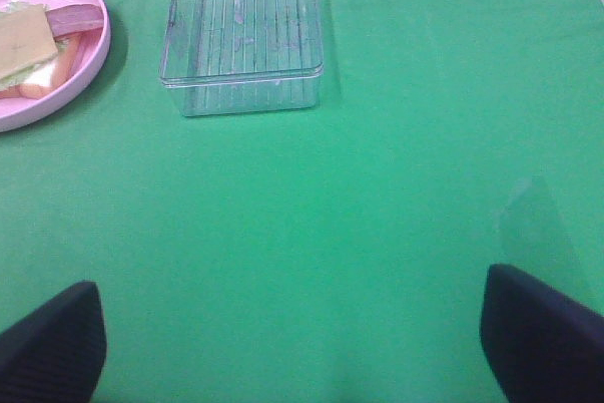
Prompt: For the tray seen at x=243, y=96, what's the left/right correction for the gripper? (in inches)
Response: left: 1.1

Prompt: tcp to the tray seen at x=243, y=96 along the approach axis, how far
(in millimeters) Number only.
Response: 318

